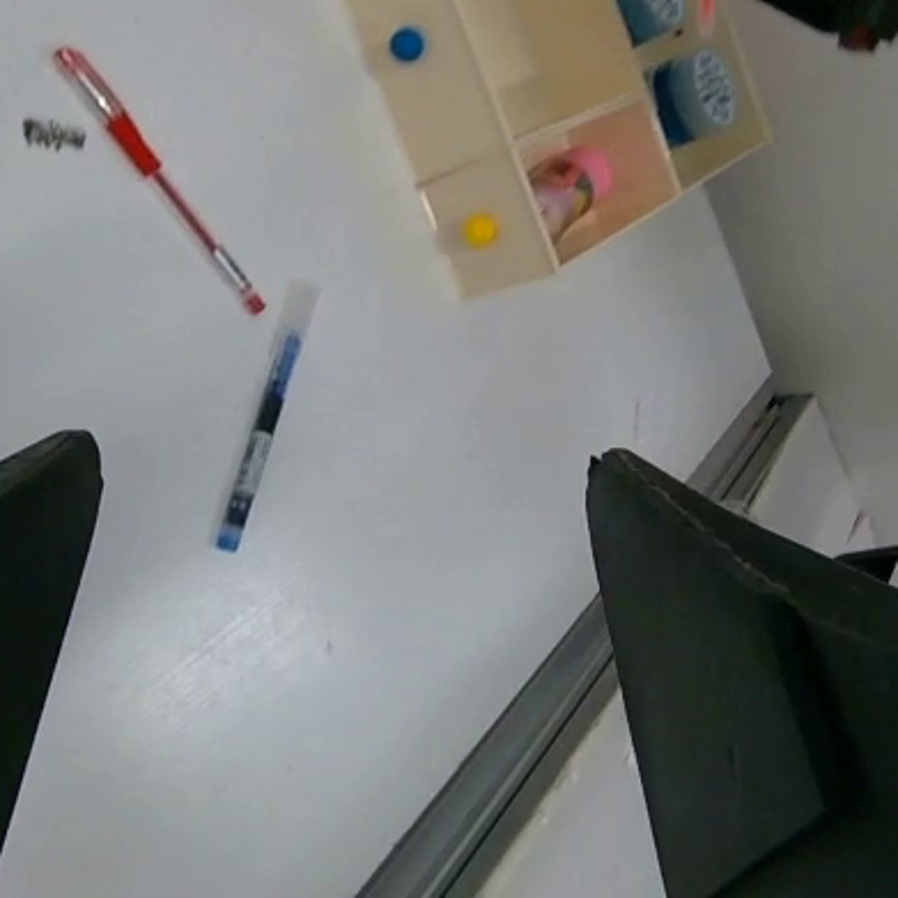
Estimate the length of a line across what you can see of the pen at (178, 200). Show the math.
True span ~ 15.0 cm
Endpoints: (62, 49), (263, 311)
Span in pixels = sqrt((263 - 62)**2 + (311 - 49)**2) = 330 px
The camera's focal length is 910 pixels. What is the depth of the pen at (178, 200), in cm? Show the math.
Depth = focal length * true span / span in pixels = 910 * 15.0 / 330 = 41.4 cm
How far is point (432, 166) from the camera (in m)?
0.531
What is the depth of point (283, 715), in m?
0.426
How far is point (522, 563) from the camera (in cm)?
55.5
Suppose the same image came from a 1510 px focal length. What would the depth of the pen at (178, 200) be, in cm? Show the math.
Depth = focal length * true span / span in pixels = 1510 * 15.0 / 330 = 68.6 cm
